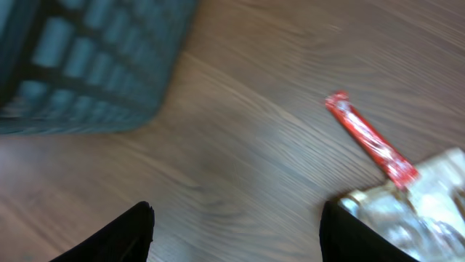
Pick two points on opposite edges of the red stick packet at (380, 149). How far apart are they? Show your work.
Real size ≈ 16.6 cm
Opposite edges: (330, 95), (410, 182)
Size in pixels = sqrt((410 - 330)^2 + (182 - 95)^2) = 118 px
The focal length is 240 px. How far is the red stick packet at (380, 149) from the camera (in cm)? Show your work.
Distance from the camera = focal length * real size / size in pixels = 240 * 16.6 / 118 = 33.8 cm
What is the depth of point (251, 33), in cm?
37.1
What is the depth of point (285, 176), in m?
0.346
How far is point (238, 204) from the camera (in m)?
0.347
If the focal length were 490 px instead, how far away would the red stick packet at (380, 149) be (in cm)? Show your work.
Distance from the camera = focal length * real size / size in pixels = 490 * 16.6 / 118 = 68.9 cm
